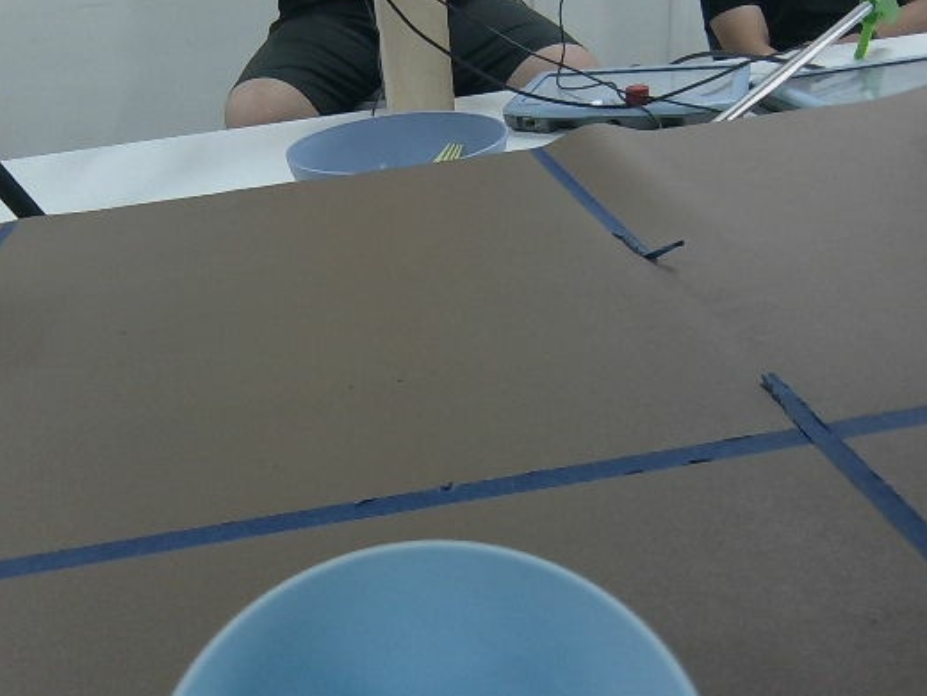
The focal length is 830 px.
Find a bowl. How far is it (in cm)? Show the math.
Position in the image: (385, 141)
Opposite edges: (287, 155), (504, 124)
Span in the image = sqrt((504 - 287)^2 + (155 - 124)^2) = 219 px
Physical span ≈ 19.8 cm
Depth = focal length * physical span / span in the image = 830 * 19.8 / 219 = 75.0 cm
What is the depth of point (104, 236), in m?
0.57
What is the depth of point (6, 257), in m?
0.56
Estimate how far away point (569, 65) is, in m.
1.29
